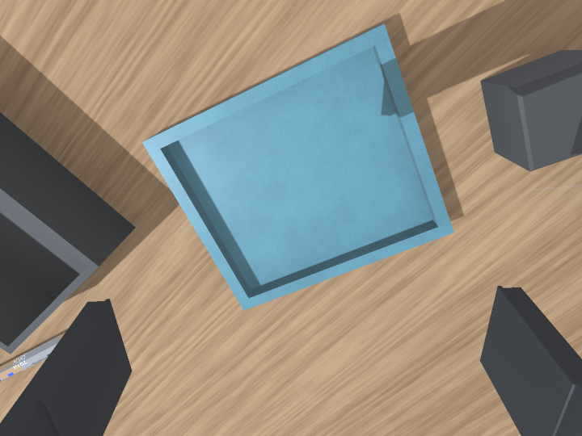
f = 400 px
1. Guess how far the tray seen at (x=306, y=173) is from the lens.
[a] 21 cm
[b] 9 cm
[a]
2. When you look at this picture and think about how far things are from the camera, which would you say is nearer, the pencil seen at (x=28, y=359) or the block seen at (x=537, y=110)?
[a] the pencil
[b] the block
[b]
3. I'd like the distance from the camera to the point at (x=550, y=17).
[a] 8 cm
[b] 4 cm
[c] 2 cm
[d] 18 cm
[d]
4. Let me check the distance from the tray seen at (x=306, y=173) to the pencil seen at (x=28, y=359).
[a] 5 cm
[b] 11 cm
[c] 3 cm
[d] 22 cm
[d]
